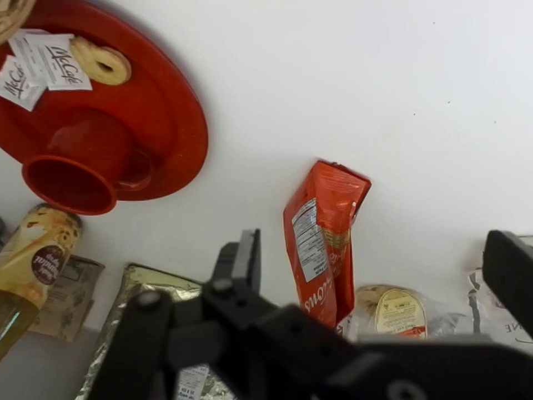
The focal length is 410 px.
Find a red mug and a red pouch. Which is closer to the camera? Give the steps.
Red mug: at (91, 165), depth: about 39.0 cm
Red pouch: at (326, 200), depth: about 43.2 cm
Depths: 39.0 < 43.2
Closer: red mug
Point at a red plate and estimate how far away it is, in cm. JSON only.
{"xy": [153, 103], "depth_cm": 42.0}
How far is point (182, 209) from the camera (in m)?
0.56
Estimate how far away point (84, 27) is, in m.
0.35
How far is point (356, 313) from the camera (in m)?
0.67
